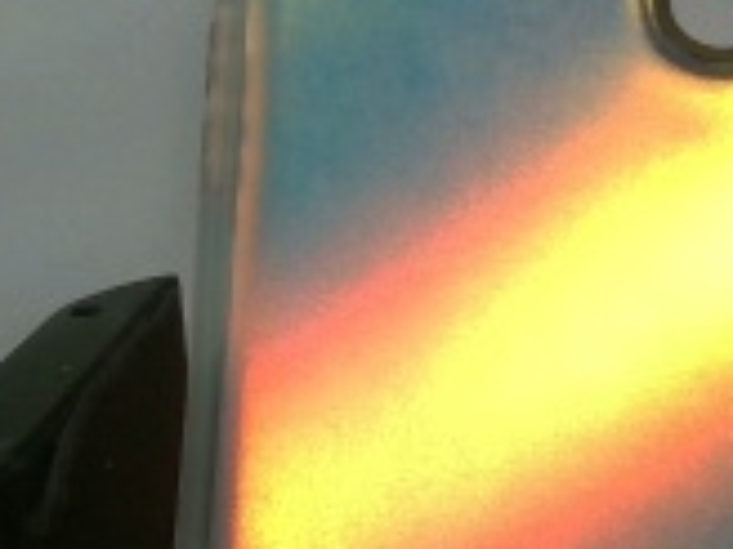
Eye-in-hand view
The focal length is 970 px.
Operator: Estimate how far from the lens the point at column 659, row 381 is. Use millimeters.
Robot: 86 millimeters
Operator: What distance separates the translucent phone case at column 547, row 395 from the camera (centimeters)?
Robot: 8.7 centimeters
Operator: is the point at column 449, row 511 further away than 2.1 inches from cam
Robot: yes
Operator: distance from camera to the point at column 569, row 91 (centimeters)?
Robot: 9.8 centimeters
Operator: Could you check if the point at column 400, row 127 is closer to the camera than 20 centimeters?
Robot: yes
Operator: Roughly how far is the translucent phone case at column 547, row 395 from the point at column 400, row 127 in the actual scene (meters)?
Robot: 0.031 meters
